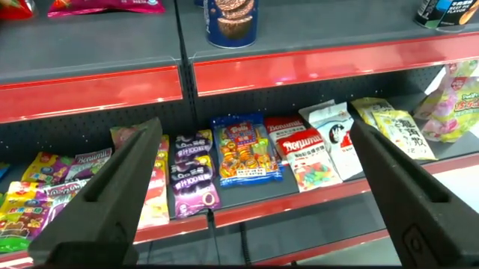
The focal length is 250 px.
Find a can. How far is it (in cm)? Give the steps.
Pixel: (230, 14)
Edges: (206, 23), (257, 23)
Span in pixels = 257 - 206 = 51 px
True span ~ 6.1 cm
Distance = focal length * true span / span in pixels = 250 * 6.1 / 51 = 29.9 cm
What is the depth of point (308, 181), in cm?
66.2
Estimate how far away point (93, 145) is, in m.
0.775
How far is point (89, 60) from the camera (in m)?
0.282
